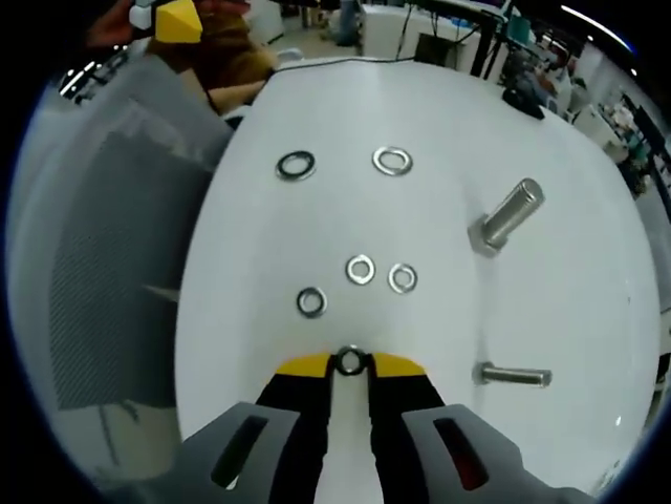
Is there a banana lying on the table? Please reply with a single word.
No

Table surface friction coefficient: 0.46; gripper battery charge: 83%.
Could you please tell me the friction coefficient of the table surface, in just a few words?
It is 0.46

Where along the depth axis is the small washer at [349, 361], counting from the camera? Round it. Tell me briefly.
About 5 inches.

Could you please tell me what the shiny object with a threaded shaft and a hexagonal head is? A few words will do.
A metal hex bolt

How far does the spot at pixel [492, 219] lie from the point of view of this shot? Round it. Tell me briefly.
It's about 5 inches away.

Which lies at the greater depth: the large bolt at [510, 216] or the spot at pixel [203, 278]? Tell me briefly.
the spot at pixel [203, 278]

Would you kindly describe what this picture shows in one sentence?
A gripper with yellow-marked fingers holds a small metal ring above a white table with several metal rings and two bolts on it, in a busy indoor workspace.

